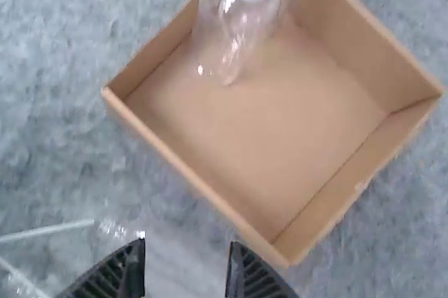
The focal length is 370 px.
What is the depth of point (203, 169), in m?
0.278
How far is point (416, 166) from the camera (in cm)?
29.9
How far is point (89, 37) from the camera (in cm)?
27.7
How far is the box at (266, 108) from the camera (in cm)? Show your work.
Physical size ≈ 16.4 cm
Opposite edges: (191, 184), (367, 9)
Apparent size = √((367 - 191)² + (184 - 9)²) = 248 px
Distance from the camera = focal length · physical size / apparent size = 370 · 16.4 / 248 = 24.5 cm
